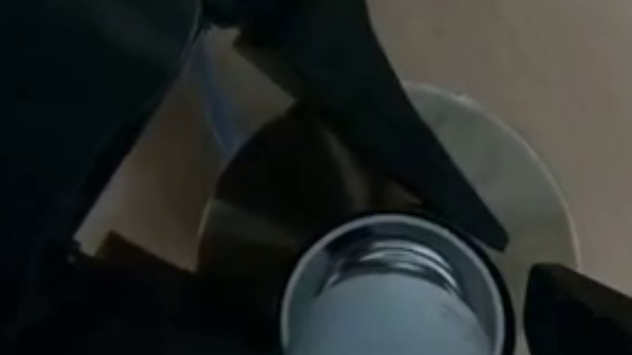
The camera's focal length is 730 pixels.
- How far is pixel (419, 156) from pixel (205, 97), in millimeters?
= 82
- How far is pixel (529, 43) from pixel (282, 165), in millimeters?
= 90
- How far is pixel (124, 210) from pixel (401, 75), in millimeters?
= 86
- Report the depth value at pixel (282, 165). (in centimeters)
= 15.1
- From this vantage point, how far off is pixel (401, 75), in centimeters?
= 20.4
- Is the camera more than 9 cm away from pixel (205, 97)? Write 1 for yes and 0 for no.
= 1
